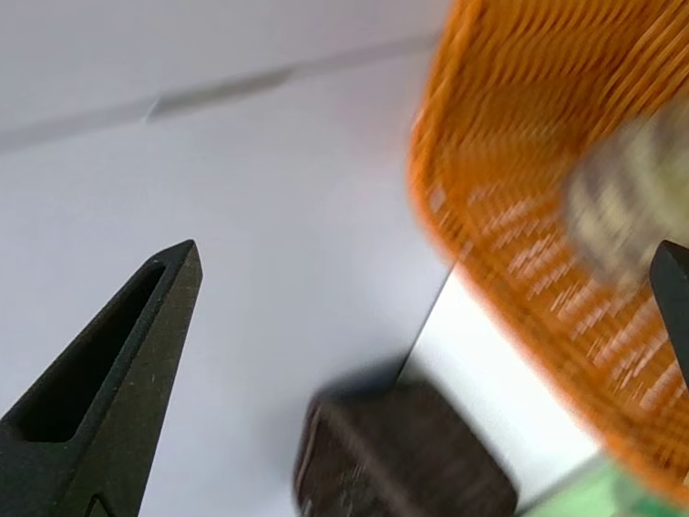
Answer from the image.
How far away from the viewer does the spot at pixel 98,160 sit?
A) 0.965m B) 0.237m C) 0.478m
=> B
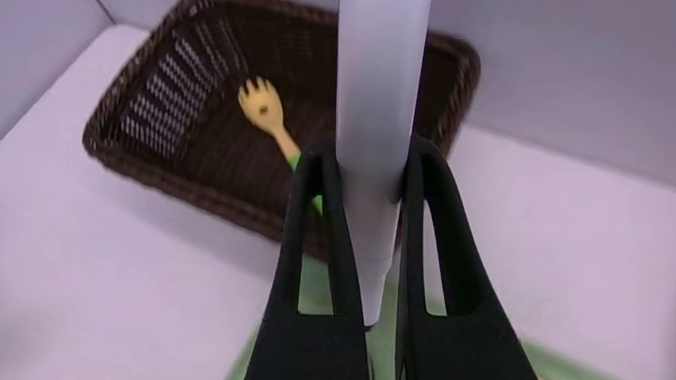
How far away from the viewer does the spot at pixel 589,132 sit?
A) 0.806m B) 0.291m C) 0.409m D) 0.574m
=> C
